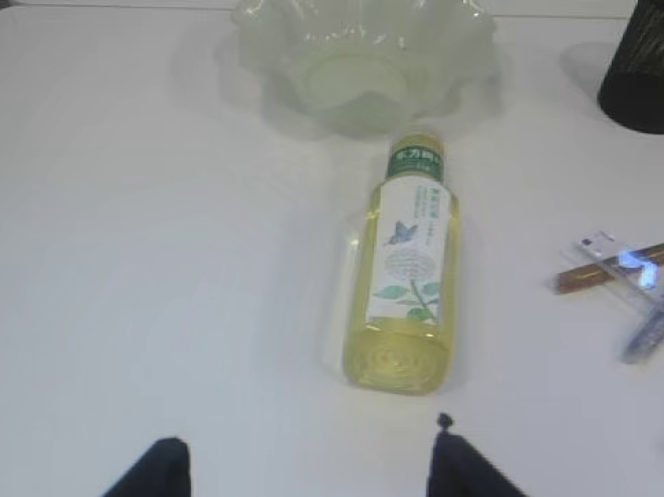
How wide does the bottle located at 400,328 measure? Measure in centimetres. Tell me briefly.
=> Probably around 5.7 cm.
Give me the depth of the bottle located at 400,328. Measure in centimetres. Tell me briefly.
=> Approximately 36.1 cm.
